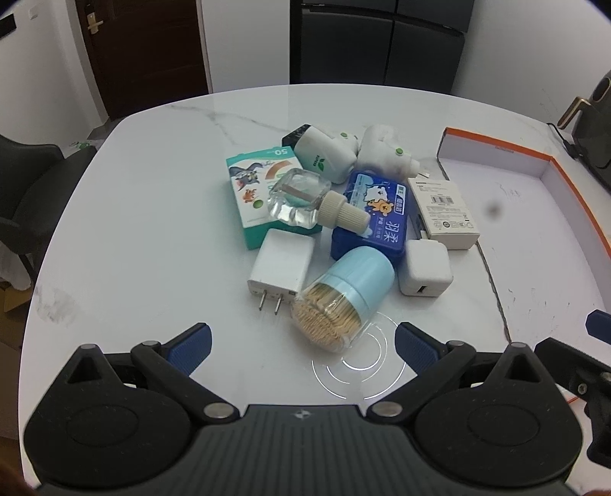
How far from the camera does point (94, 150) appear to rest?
32.28 inches

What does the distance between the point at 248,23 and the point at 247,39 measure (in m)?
0.075

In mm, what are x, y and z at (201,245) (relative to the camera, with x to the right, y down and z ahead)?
(-96, -15, 252)

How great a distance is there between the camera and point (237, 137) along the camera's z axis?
35.1cm

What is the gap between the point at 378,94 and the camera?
0.449 m

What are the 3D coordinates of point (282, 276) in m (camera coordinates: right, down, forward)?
(-0.017, 0.011, 0.208)

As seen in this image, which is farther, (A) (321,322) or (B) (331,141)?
(B) (331,141)

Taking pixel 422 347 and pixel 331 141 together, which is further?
pixel 331 141

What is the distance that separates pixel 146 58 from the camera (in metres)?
1.407

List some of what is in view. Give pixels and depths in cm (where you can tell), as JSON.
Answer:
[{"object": "white carton", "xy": [443, 212], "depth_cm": 25.1}, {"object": "teal box", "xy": [260, 191], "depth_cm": 24.8}, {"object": "dark chair", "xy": [27, 191]}, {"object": "clear bottle", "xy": [302, 200]}, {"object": "light-blue toothpick jar", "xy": [344, 301], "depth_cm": 17.9}, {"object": "white marble table", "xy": [153, 214], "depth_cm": 27.3}]

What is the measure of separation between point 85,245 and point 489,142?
528mm

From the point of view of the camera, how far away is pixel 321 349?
0.204 m

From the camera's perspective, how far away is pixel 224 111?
39.4 centimetres

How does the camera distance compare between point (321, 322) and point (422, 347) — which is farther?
point (321, 322)

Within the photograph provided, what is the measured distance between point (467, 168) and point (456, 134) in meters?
0.053

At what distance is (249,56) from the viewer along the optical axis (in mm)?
944

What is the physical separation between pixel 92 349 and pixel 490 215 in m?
0.375

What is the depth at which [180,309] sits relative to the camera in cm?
21.6
